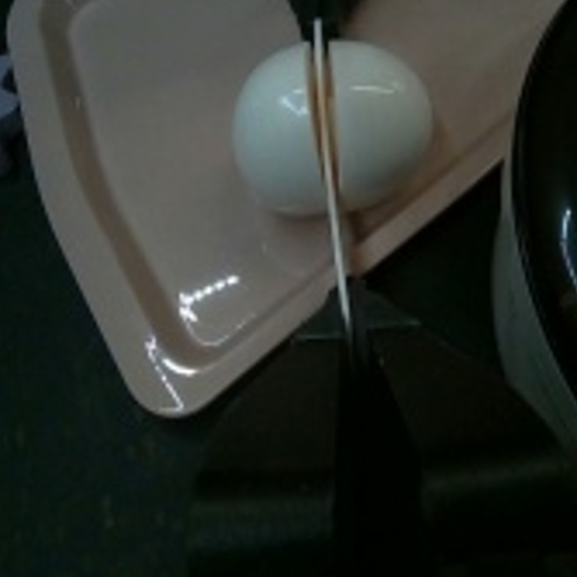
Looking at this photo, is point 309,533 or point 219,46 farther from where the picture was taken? point 219,46
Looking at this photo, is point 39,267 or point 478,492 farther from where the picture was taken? point 39,267
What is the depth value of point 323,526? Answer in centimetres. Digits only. 7.2
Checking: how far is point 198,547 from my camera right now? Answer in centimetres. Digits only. 7.3
